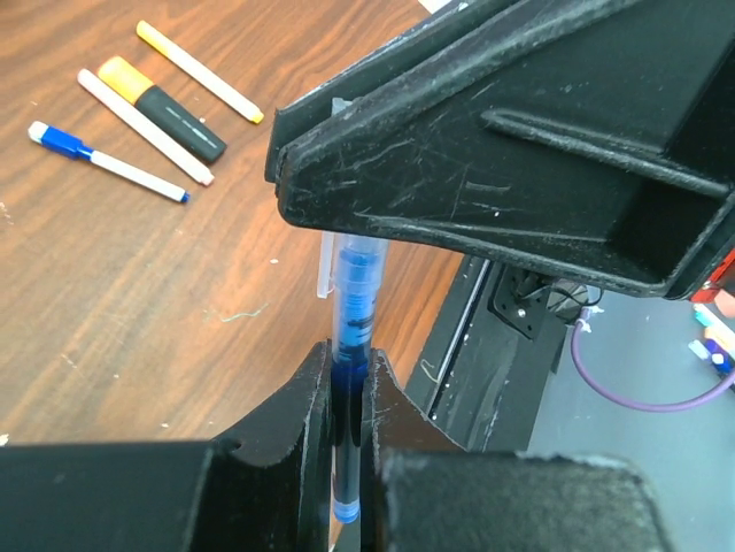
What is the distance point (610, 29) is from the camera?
6.8cm

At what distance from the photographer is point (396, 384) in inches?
4.35

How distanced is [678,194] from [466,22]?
5.1 centimetres

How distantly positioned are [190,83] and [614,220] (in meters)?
0.406

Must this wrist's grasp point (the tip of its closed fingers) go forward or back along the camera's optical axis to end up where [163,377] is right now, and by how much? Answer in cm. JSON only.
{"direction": "forward", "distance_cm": 16.8}

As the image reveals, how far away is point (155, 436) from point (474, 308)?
0.321 m

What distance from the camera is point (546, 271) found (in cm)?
9.0

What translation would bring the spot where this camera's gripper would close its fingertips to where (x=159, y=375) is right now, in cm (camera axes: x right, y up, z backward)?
(-14.5, -4.3, -16.7)

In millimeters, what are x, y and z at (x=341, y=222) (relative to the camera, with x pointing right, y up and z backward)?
(-6, 10, -78)

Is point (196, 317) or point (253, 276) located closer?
point (196, 317)

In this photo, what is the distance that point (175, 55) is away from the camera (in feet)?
1.271

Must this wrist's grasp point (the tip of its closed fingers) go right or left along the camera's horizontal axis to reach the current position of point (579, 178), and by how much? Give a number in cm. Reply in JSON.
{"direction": "right", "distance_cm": 4.6}

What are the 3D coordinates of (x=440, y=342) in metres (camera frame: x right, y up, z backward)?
(0.066, -0.062, -0.450)

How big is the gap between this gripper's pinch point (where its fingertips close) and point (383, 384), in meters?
0.042

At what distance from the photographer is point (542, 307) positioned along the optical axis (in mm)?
519

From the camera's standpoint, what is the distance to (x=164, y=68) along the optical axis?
38.7cm

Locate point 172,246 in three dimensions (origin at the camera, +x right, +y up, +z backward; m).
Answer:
(-0.157, 0.026, -0.346)

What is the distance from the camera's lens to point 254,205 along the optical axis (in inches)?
15.35

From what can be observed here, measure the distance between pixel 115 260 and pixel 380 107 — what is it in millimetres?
316

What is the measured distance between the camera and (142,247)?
33.5 cm

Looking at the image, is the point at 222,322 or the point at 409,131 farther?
the point at 222,322

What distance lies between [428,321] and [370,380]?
337mm

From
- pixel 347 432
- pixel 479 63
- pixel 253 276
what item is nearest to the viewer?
pixel 479 63

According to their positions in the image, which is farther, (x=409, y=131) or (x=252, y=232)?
(x=252, y=232)

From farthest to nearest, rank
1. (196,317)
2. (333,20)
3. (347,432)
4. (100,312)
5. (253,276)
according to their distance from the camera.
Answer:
(333,20) → (253,276) → (196,317) → (100,312) → (347,432)

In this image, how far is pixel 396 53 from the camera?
7.8 centimetres

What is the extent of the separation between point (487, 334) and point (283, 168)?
1.407 ft
